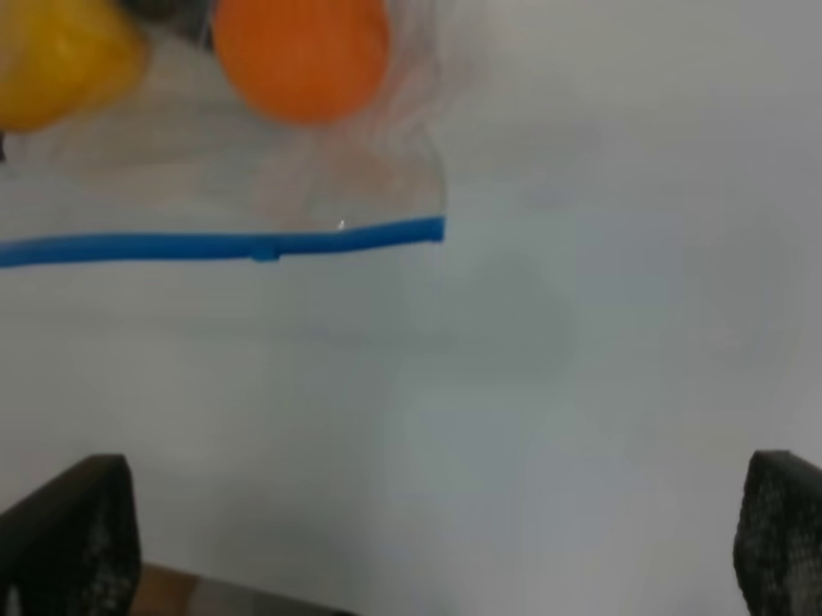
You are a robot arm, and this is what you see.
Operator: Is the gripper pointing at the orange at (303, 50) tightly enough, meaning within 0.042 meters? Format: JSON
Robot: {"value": false}
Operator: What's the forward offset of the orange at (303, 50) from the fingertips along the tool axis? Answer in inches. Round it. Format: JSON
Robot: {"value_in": 10}
